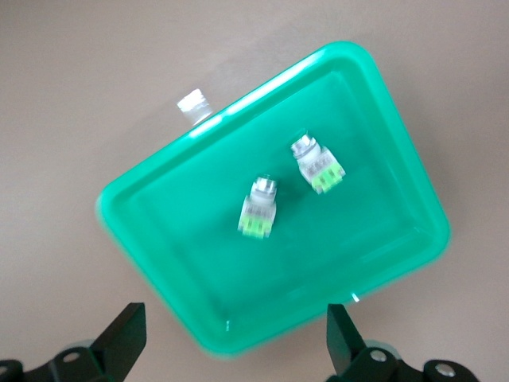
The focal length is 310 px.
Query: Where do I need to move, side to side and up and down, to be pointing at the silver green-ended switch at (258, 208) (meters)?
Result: right 0.012m and up 0.031m
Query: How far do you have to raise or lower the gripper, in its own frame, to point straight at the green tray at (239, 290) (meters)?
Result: down 0.082m
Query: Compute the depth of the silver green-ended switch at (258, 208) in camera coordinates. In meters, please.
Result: 0.339m
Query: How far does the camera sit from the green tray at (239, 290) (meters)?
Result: 0.398m
